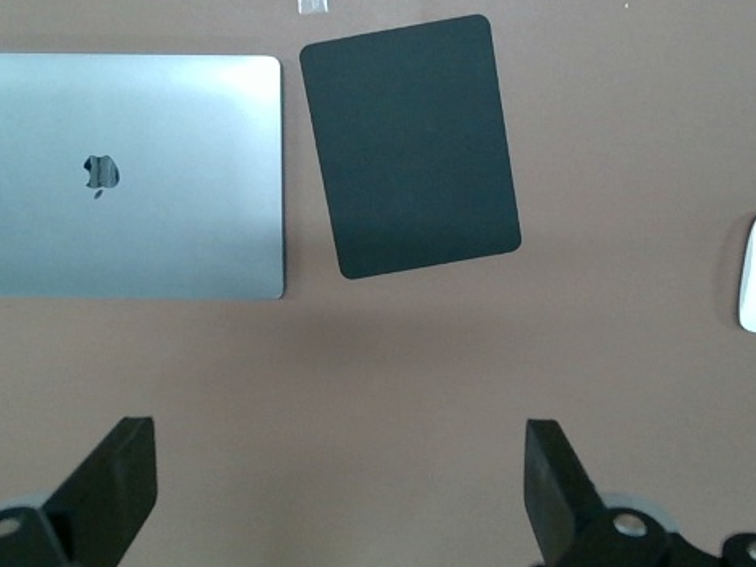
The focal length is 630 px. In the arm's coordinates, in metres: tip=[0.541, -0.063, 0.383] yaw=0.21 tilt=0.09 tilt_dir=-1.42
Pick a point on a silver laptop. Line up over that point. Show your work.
Silver laptop: pixel (93, 174)
Where the gripper would land: (371, 190)
Offset right in the image ≈ -0.238 m
Offset up in the image ≈ 0.021 m
Image right, in the arm's axes = (cos(yaw), sin(yaw)) = (cos(0.21), sin(0.21)) = (0.978, 0.208)
Image up, in the arm's axes = (-sin(yaw), cos(yaw)) = (-0.208, 0.978)
Move = offset right · image right + offset up · image up = -0.238 · (0.978, 0.208) + 0.021 · (-0.208, 0.978) = (-0.237, -0.029) m
New position = tip + move = (0.541, -0.063) + (-0.237, -0.029) = (0.304, -0.092) m
Length of the move = √((-0.237)² + (-0.029)²) = 0.239 m
Lined up before the move (within 0.02 m)? 0.239 ≥ 0.02, so no
